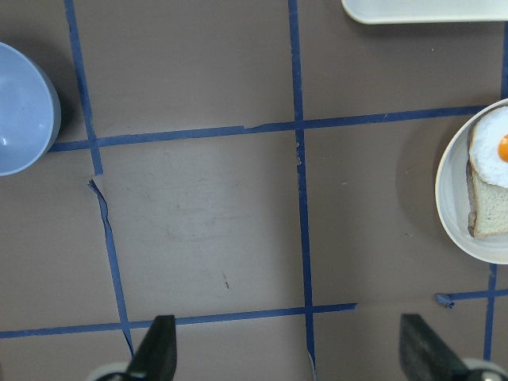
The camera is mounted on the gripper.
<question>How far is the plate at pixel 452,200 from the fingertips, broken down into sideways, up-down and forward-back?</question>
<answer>The plate at pixel 452,200 is 22.2 cm right, 1.8 cm up and 28.0 cm forward.</answer>
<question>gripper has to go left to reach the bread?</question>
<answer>No.</answer>
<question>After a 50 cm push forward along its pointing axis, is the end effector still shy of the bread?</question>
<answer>No.</answer>
